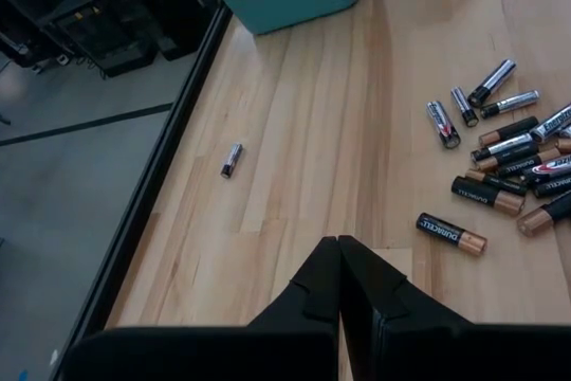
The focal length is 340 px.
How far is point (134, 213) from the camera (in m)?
0.386
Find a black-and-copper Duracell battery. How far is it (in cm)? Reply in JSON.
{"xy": [444, 231], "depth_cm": 24.6}
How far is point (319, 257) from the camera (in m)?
0.088
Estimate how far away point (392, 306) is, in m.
0.063
